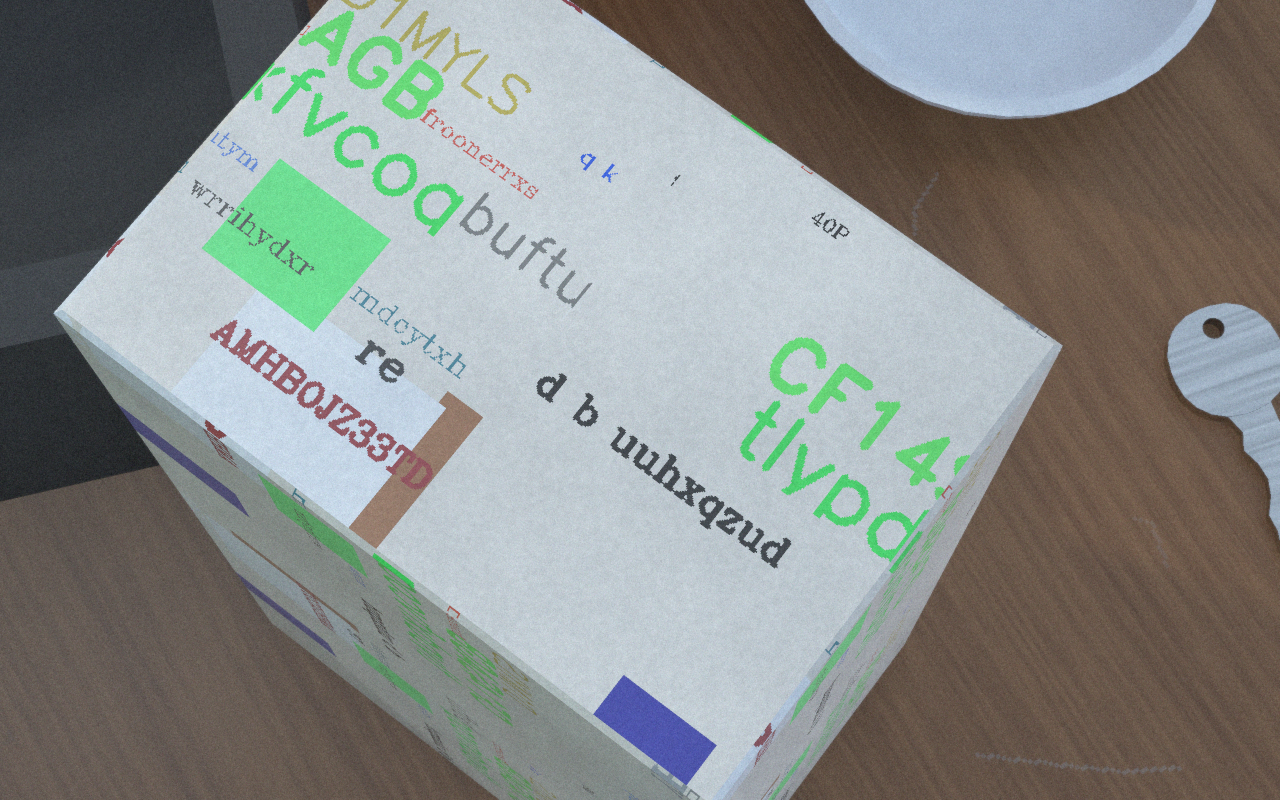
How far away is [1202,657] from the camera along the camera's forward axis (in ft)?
1.414

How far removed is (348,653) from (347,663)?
0.056ft

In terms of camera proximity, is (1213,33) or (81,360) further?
(1213,33)

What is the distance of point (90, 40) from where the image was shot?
46.2 centimetres

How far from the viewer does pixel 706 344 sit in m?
0.269

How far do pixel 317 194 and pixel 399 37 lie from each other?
0.069 ft

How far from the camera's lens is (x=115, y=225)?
0.451 metres

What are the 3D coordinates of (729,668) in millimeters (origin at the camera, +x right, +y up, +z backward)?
(9, -28, -259)

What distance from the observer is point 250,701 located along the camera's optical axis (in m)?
0.429

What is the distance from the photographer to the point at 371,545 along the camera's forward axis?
0.263 metres

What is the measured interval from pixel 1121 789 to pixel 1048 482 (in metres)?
0.056

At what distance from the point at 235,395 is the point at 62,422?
0.149 metres

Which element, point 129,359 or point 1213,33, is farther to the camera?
point 1213,33

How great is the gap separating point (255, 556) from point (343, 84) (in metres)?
0.094

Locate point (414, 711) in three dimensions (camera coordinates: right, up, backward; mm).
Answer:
(-36, -49, -389)

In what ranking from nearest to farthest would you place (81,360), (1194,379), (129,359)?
(129,359)
(81,360)
(1194,379)

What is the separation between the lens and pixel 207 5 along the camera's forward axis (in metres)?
0.464

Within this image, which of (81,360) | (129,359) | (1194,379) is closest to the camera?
(129,359)

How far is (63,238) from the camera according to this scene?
45.0 centimetres

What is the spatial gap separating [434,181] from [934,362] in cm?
5.9

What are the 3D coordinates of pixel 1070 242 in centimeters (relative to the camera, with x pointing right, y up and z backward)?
(7.9, 2.9, -45.3)

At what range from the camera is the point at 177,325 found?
270mm

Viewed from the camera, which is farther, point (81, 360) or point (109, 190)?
point (109, 190)
